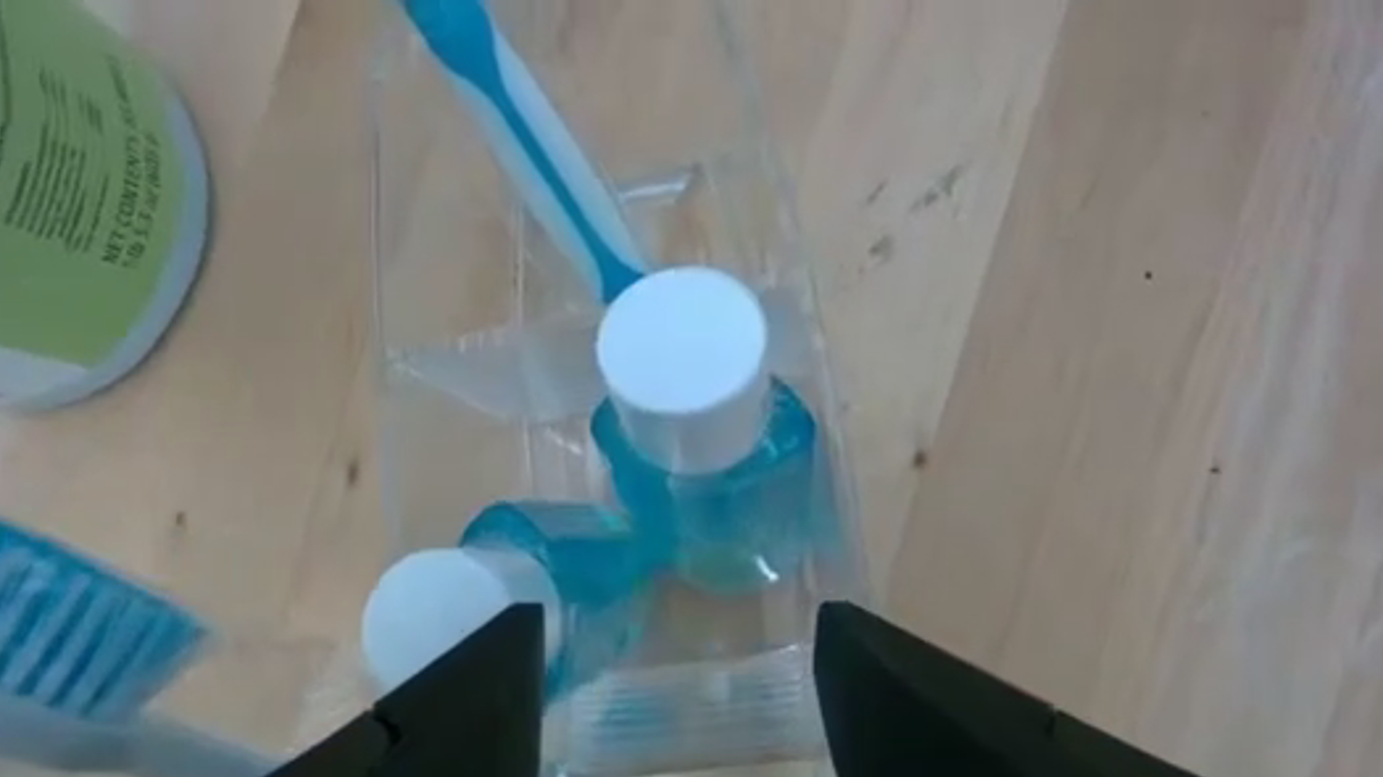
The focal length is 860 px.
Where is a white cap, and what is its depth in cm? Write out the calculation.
Location: (680, 341)
Opposite edges: (683, 267), (683, 472)
Size in pixels = 472 - 267 = 205 px
Actual size ≈ 2.9 cm
Depth = focal length × actual size / size in pixels = 860 × 2.9 / 205 = 12.2 cm
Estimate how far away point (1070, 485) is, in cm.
18.8
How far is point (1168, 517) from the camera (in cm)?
18.4
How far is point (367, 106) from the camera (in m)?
0.22
